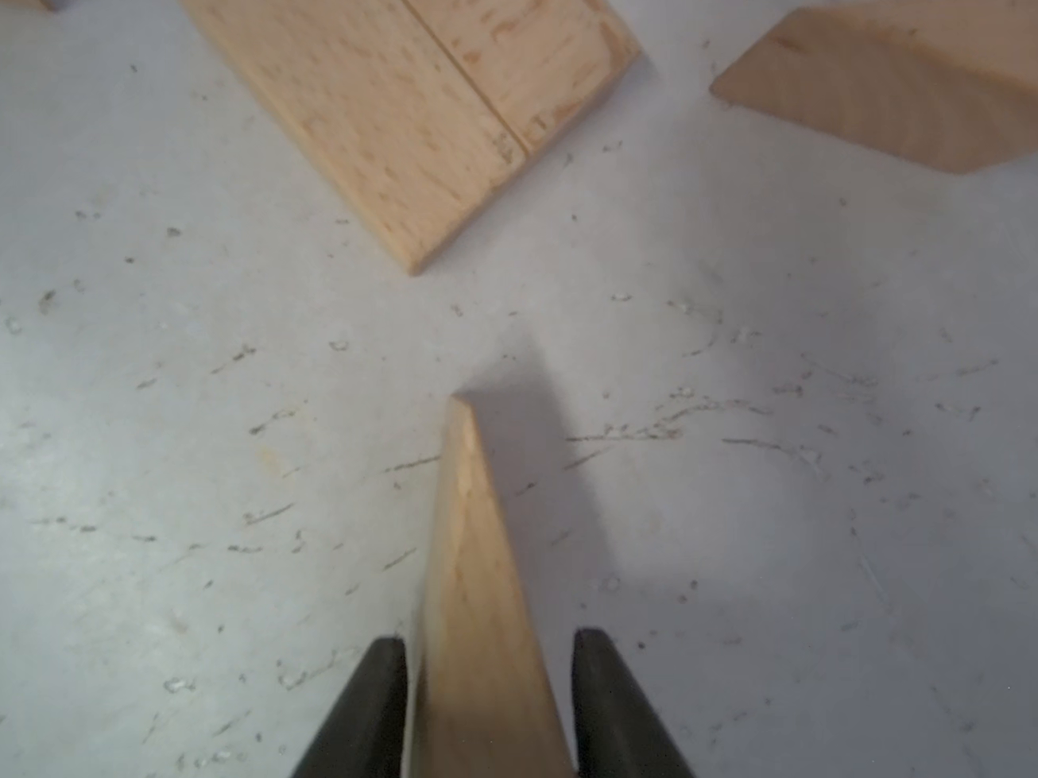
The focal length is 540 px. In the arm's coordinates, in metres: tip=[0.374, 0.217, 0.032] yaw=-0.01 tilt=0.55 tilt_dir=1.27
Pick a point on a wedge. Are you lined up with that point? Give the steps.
Wedge: at (469, 537)
Spot straight below the gripper: (490, 665)
Error right in the image ≈ -0.005 m
Error up in the image ≈ 0.024 m
Image right, in the arm's axes = (cos(yaw), sin(yaw)) = (cos(-0.01), sin(-0.01)) = (1.000, -0.010)
Image up, in the arm's axes = (-sin(yaw), cos(yaw)) = (0.010, 1.000)
Move = error right * image right + error up * image up = -0.005 * (1.000, -0.010) + 0.024 * (0.010, 1.000) = (-0.005, 0.024) m
New position = tip + move = (0.374, 0.217) + (-0.005, 0.024) = (0.369, 0.241) m
Distance to move = sqrt((-0.005)^2 + 0.024^2) = 0.025 m
Lined up (within 0.02 m)? 0.025 >= 0.02, so no
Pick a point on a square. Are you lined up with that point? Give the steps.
Square: at (401, 56)
Spot straight below the gripper: (490, 665)
Error right in the image ≈ -0.017 m
Error up in the image ≈ 0.102 m
Image right, in the arm's axes = (cos(yaw), sin(yaw)) = (cos(-0.01), sin(-0.01)) = (1.000, -0.010)
Image up, in the arm's axes = (-sin(yaw), cos(yaw)) = (0.010, 1.000)
Move = error right * image right + error up * image up = -0.017 * (1.000, -0.010) + 0.102 * (0.010, 1.000) = (-0.016, 0.102) m
New position = tip + move = (0.374, 0.217) + (-0.016, 0.102) = (0.358, 0.319) m
Distance to move = sqrt((-0.016)^2 + 0.102^2) = 0.103 m
Lined up (within 0.02 m)? 0.103 >= 0.02, so no
